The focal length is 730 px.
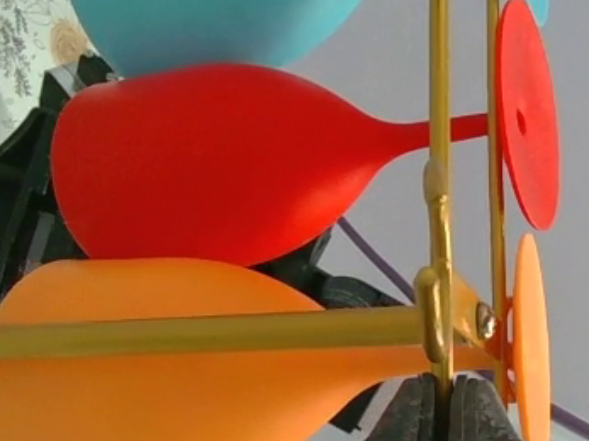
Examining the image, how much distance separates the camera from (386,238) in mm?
737

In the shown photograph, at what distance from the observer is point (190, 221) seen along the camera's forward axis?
24.8 centimetres

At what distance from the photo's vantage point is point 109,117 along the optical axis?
0.265 metres

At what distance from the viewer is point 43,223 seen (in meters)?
0.389

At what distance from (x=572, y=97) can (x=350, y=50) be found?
0.655 feet

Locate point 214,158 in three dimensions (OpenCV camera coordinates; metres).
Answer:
(-0.024, -0.019, 0.248)

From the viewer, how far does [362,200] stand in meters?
0.733

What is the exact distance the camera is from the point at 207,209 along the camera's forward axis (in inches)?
9.72

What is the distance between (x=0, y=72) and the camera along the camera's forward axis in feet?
1.722

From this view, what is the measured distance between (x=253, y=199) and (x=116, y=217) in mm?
46

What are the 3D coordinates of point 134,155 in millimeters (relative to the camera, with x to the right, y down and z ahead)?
(-49, -20, 256)

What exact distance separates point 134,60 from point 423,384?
0.650 feet

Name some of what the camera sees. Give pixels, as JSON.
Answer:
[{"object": "hanging orange glass", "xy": [163, 394]}]

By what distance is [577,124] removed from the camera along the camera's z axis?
2.032ft
